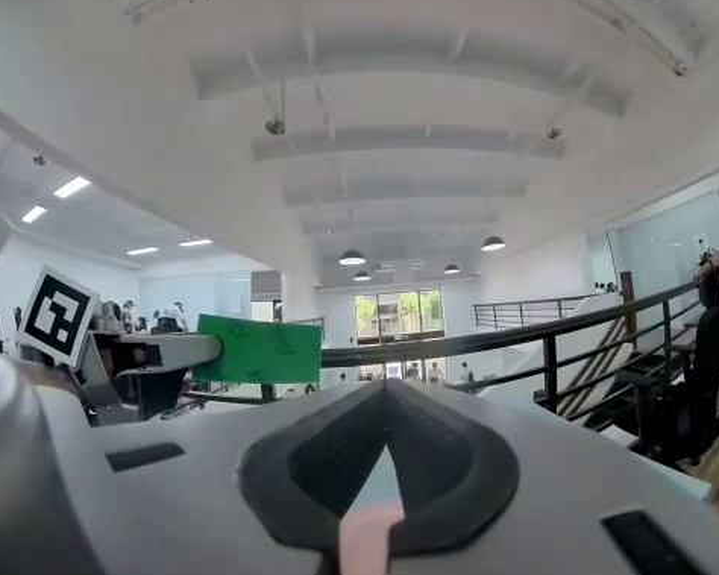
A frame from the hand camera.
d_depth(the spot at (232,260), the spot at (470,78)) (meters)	4.00
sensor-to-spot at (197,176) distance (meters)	2.76
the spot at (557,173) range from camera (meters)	3.16
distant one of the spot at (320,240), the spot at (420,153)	spot at (320,240)
